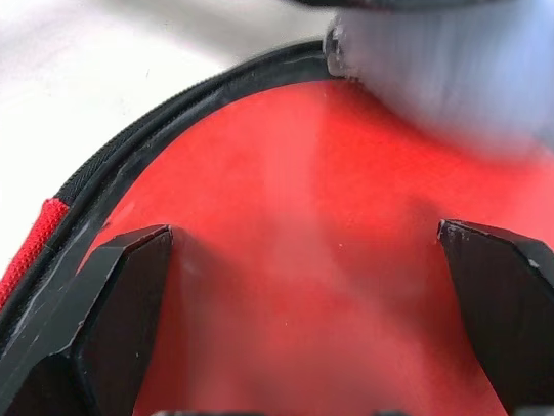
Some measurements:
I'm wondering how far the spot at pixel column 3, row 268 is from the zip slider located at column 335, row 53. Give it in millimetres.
118 millimetres

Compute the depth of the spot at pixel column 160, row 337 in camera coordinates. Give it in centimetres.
9.5 centimetres

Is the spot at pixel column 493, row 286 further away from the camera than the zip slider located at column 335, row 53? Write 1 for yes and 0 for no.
0

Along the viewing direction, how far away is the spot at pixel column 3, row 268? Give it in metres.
0.106 metres

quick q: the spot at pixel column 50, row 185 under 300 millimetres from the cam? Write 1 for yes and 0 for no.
1

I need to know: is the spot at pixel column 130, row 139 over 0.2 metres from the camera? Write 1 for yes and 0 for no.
0

